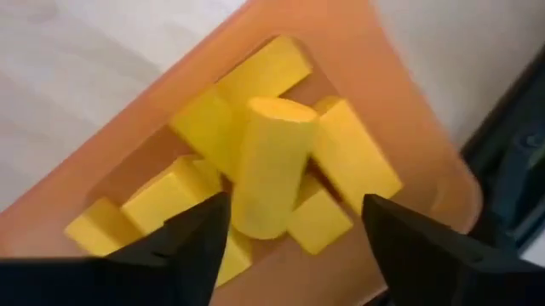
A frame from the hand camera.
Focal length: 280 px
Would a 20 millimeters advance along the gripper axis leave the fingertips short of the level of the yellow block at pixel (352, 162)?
Yes.
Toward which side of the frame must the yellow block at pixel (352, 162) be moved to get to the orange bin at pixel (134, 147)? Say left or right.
Left.
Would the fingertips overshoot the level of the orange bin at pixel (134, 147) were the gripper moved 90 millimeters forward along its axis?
Yes.
